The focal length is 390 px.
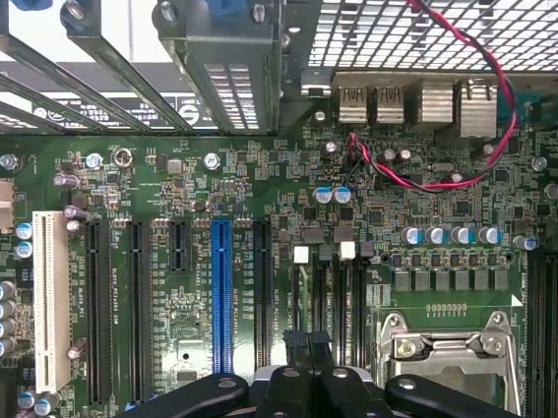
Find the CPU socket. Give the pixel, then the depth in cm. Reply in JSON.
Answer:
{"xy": [446, 350], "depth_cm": 19.2}

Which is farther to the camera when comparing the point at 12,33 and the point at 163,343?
the point at 163,343

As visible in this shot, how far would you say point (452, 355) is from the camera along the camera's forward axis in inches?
7.52

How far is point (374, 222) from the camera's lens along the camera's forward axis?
0.198 meters

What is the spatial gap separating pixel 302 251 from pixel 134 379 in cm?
10.7

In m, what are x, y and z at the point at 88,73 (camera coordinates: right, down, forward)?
(-0.056, -0.040, 0.116)

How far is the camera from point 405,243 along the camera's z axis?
0.198 metres

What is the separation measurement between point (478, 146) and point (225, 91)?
135 mm

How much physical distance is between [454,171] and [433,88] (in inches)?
1.94

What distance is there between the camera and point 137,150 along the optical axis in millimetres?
197

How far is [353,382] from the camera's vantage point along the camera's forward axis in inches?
3.99

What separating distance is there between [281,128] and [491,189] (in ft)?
0.376

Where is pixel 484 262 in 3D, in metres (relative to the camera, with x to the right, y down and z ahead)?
(0.108, 0.028, 0.199)

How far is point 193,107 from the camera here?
5.93 inches

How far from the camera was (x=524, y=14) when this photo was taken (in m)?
0.116

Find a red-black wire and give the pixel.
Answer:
(502, 146)

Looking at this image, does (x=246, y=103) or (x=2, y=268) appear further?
(x=2, y=268)

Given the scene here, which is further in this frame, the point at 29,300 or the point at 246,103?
the point at 29,300

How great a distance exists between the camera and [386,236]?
0.199 m
